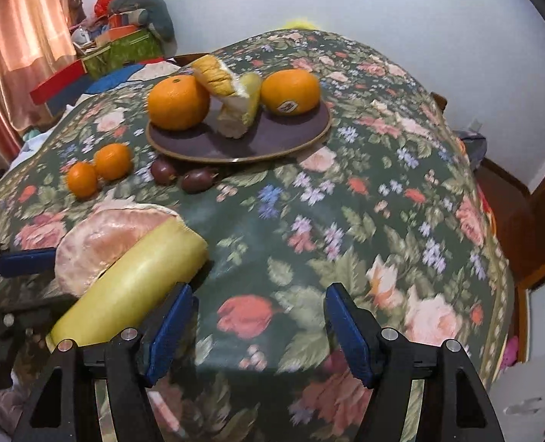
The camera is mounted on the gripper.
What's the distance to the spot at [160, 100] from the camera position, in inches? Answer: Roughly 7.3 inches
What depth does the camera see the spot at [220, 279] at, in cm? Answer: Roughly 13.1 centimetres
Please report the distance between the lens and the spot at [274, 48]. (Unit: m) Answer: Roughly 0.405 metres
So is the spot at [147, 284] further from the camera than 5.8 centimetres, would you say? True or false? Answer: True
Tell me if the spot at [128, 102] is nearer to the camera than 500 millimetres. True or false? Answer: True
